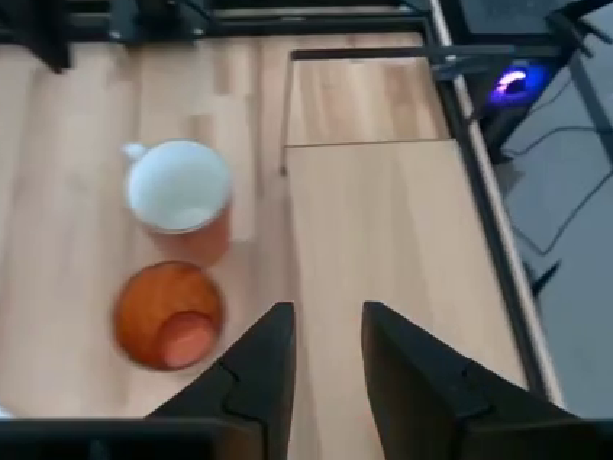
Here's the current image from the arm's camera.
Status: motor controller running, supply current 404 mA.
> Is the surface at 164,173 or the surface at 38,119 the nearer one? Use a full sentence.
When the surface at 164,173 and the surface at 38,119 are compared by distance to the camera, the closer is the surface at 164,173.
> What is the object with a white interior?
A mug.
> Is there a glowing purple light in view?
Yes, a purple-blue light is glowing in the photo.
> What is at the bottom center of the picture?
It is a pair of black gripper fingers.
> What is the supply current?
404 mA.
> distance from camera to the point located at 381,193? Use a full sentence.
Seen from the camera, the point located at 381,193 lies at a depth of 50.9 cm.
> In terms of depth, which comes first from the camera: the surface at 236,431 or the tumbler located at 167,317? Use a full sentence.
Checking the surface at 236,431 against the tumbler located at 167,317, the one with less depth is the surface at 236,431.
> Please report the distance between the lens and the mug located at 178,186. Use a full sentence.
The range from the camera to the mug located at 178,186 is 41.2 cm.
